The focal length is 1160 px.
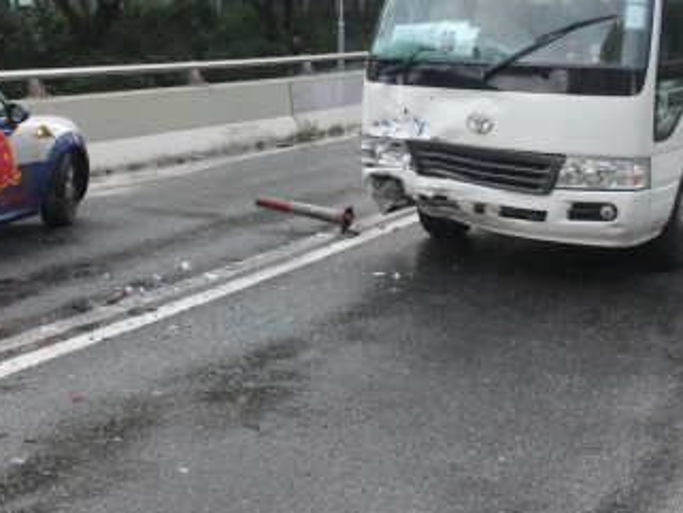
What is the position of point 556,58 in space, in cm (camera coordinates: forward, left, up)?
(805, -147, 136)

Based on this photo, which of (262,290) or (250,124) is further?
(250,124)

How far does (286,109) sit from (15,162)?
29.8 feet

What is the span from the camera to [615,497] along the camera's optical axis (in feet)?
16.2

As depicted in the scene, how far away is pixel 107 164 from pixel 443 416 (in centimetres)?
925

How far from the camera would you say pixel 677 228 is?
886 cm

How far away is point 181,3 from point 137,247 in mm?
33433

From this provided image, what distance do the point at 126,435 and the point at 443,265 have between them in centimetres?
415

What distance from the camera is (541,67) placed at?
316 inches

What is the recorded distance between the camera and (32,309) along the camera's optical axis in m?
7.57

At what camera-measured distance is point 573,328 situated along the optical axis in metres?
7.49

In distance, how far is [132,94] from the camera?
48.5 ft

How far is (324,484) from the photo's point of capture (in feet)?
16.2

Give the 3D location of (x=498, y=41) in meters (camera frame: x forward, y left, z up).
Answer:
(8.27, -1.11, 1.53)

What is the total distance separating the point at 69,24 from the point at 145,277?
25.9 meters

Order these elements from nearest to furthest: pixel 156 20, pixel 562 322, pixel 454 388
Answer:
pixel 454 388 → pixel 562 322 → pixel 156 20

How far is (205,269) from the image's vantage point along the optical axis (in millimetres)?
8845

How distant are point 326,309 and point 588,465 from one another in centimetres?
282

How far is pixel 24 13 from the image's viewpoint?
33.9 m

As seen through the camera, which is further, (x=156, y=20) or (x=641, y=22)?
(x=156, y=20)

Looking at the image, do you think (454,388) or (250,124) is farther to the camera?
(250,124)

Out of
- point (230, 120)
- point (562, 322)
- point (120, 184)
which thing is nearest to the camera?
point (562, 322)

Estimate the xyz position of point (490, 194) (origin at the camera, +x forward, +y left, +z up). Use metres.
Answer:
(8.23, -1.04, 0.44)
